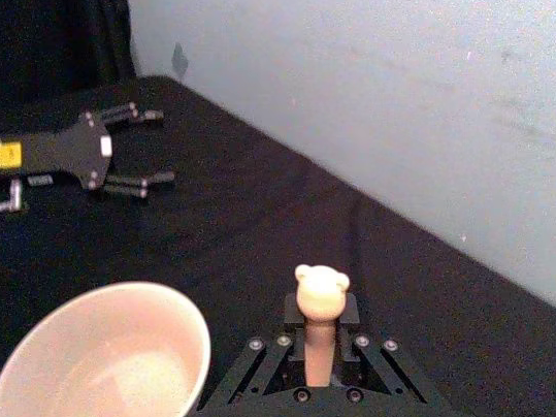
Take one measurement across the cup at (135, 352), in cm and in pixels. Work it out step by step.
Actual size ≈ 13.0 cm
Edges: (13, 352), (209, 352)
Size in pixels = 209 - 13 = 196 px
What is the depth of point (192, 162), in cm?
59.9
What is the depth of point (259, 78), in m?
0.64
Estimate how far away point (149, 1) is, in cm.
80.6
